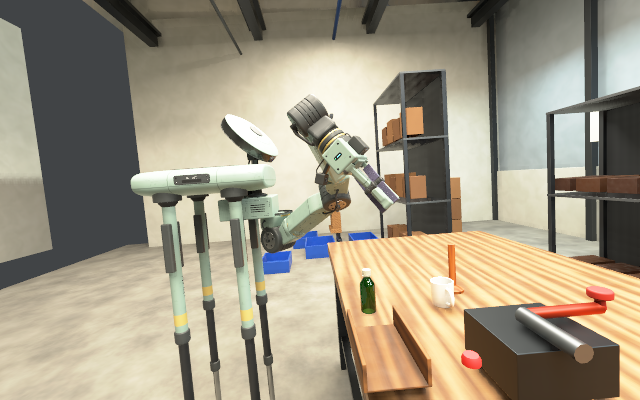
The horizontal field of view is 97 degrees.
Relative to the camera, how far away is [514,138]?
5874 millimetres

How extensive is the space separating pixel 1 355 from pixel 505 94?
828.3 cm

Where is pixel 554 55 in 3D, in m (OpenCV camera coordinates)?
(3.970, -2.446, 4.800)

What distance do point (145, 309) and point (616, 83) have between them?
6547 mm

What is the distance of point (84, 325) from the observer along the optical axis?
2.685 metres

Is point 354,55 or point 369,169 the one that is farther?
point 354,55

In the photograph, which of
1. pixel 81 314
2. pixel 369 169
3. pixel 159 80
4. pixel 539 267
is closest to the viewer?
pixel 369 169

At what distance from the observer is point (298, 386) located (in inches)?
66.10

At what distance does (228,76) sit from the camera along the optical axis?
6.071 metres

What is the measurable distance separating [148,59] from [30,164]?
378.4 cm

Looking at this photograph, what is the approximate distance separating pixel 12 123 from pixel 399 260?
8.852 m

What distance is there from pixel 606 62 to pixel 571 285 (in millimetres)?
4948

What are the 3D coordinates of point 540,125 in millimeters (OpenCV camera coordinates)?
(4042, -1366, 5197)

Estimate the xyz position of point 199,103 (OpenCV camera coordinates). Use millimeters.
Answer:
(-2589, -2073, 6090)

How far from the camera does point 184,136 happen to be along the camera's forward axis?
612.8cm

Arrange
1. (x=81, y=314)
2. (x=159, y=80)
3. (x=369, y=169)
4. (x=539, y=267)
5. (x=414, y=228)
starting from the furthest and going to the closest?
(x=159, y=80), (x=414, y=228), (x=81, y=314), (x=539, y=267), (x=369, y=169)

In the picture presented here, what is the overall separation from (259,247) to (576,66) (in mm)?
5789

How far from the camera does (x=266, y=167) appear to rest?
1.048 m

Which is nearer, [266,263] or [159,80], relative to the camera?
[266,263]

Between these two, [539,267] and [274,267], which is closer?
[539,267]

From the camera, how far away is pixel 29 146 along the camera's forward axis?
21.521 feet

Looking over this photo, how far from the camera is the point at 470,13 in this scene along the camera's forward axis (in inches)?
236.51

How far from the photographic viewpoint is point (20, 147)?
20.842ft
